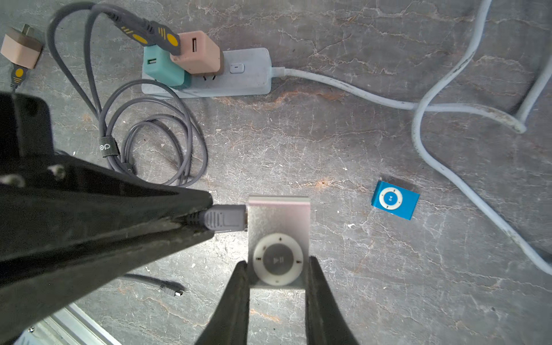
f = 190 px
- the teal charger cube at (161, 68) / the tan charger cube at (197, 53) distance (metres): 0.04
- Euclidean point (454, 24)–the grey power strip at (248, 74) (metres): 0.23
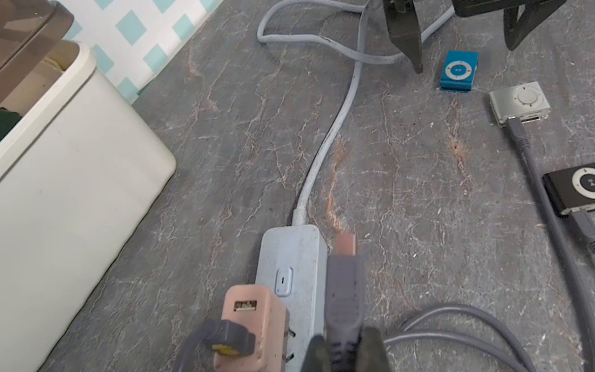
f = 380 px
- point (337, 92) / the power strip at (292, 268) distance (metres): 0.18
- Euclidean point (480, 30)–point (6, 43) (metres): 0.38
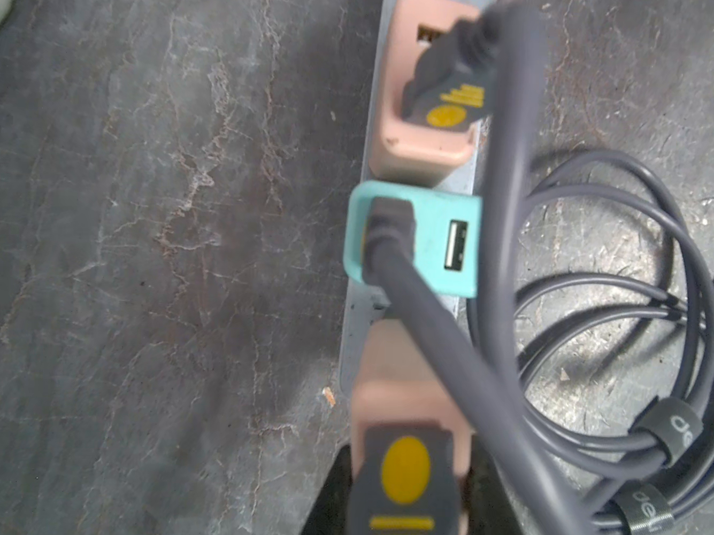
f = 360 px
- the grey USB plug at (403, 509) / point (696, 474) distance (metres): 0.18
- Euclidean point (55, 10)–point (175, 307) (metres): 0.13
